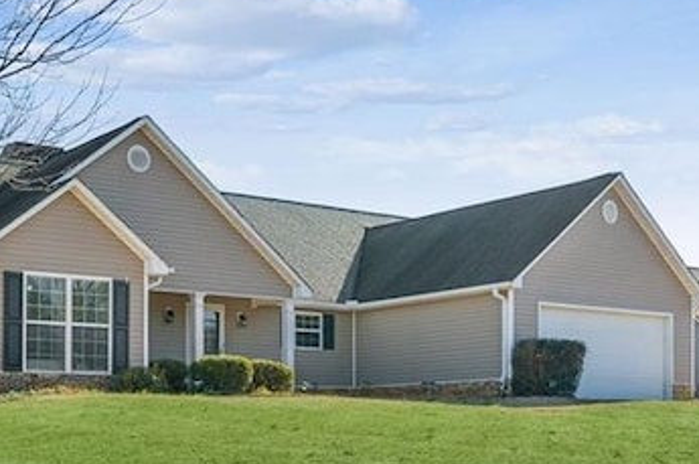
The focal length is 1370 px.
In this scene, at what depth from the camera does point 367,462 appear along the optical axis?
14745mm

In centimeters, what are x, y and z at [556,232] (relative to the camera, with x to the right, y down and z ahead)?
(453, 0, 3041)

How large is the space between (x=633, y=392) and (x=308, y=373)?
7.55 meters

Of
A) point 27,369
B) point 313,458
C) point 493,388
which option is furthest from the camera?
point 493,388

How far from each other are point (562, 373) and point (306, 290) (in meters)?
5.73

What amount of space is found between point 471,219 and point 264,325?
6435mm

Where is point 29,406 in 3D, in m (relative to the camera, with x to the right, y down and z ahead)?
(-4.78, 2.61, 20.24)

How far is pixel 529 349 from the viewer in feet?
95.6

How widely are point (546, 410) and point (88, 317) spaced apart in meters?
8.65

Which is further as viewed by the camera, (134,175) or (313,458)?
(134,175)

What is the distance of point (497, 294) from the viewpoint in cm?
2983

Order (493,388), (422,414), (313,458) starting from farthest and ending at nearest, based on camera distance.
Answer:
(493,388)
(422,414)
(313,458)

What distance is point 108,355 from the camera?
25.2m

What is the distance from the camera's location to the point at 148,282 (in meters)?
26.3

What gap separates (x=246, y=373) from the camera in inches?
1033

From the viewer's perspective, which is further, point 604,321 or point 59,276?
point 604,321

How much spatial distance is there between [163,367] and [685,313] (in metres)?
14.3

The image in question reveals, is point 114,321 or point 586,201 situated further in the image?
point 586,201

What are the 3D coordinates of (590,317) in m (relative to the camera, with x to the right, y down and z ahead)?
(5.47, 1.94, 31.51)

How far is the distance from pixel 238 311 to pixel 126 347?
5392 mm

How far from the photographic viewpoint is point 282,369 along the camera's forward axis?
27.4 m

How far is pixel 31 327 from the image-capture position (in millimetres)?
24337

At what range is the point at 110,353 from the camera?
82.8 ft
